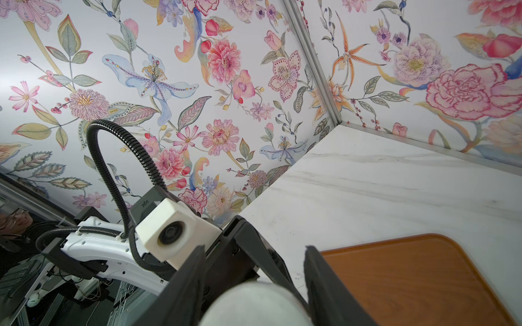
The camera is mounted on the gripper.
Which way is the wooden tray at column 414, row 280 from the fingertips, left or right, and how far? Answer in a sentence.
Taken left-right from the claw, the wooden tray at column 414, row 280 is located 12.1 in right.
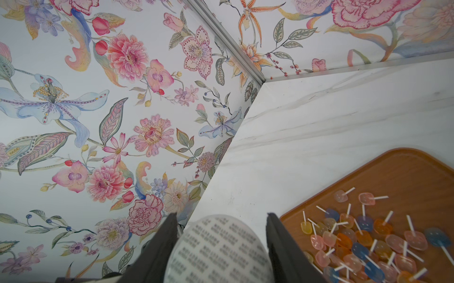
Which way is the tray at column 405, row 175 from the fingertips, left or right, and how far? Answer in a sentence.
Taken left-right from the claw, the tray at column 405, row 175 is located 12.4 in right.
